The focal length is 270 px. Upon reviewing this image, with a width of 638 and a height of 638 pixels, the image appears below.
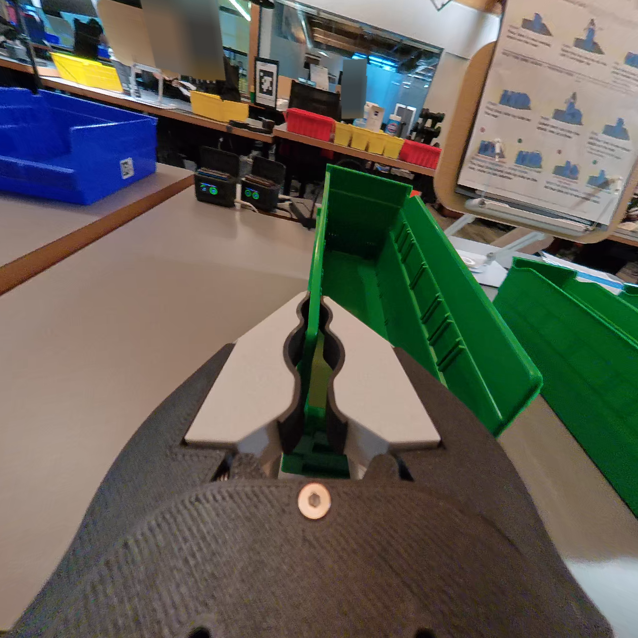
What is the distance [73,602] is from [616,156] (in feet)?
2.346

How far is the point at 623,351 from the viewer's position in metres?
0.241

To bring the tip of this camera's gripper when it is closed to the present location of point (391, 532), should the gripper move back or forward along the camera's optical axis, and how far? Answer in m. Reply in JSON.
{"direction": "back", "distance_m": 0.106}

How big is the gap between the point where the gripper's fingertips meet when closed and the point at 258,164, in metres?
0.553

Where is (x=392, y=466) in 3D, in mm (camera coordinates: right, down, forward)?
(16, 32, 59)

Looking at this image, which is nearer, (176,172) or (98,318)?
(98,318)

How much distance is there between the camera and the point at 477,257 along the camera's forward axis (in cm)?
64.4

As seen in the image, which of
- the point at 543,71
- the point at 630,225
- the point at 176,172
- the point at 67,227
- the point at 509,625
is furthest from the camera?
the point at 630,225

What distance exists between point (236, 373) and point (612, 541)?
0.315 metres

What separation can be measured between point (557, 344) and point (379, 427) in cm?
34.4

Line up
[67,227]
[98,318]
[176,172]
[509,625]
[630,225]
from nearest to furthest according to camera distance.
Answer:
[509,625], [98,318], [67,227], [176,172], [630,225]

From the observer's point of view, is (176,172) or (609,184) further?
(176,172)

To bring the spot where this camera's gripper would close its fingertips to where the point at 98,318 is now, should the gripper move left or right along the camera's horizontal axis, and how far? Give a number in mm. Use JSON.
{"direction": "left", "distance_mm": 214}

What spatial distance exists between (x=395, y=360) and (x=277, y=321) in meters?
0.048

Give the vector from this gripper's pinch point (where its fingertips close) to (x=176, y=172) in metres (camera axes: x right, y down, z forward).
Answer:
(-0.341, -0.336, 0.490)

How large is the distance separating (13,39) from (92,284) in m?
2.743

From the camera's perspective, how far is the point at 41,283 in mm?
278

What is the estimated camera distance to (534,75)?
15.81 inches

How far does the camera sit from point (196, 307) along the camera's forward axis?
30.3 centimetres

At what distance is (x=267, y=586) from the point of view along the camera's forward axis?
0.133 ft

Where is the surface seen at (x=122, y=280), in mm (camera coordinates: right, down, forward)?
(-227, -45, 309)

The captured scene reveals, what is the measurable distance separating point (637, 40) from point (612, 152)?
0.163 meters

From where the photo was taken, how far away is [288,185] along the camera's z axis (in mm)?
2033

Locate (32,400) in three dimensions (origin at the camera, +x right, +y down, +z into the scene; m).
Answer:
(-0.203, 0.058, 0.190)

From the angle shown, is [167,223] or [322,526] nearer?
[322,526]

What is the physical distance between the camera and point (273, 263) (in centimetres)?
42.0

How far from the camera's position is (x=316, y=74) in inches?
140.26
